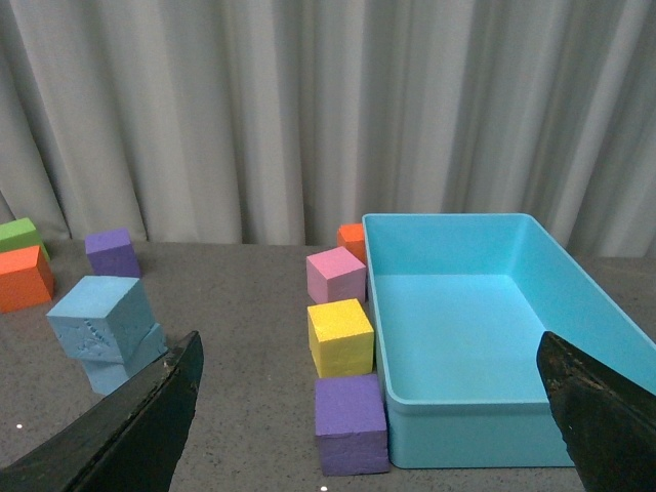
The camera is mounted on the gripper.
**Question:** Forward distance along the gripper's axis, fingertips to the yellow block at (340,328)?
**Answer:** About 255 millimetres

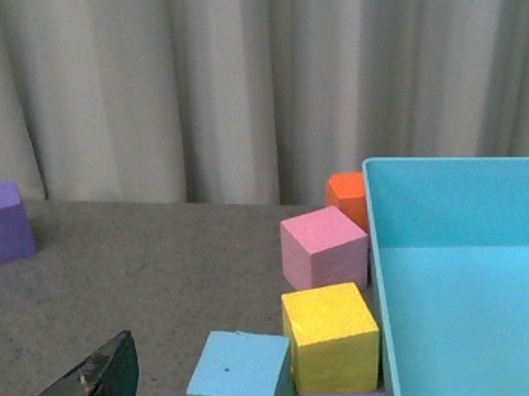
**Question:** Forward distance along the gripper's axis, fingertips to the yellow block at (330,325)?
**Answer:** About 261 millimetres

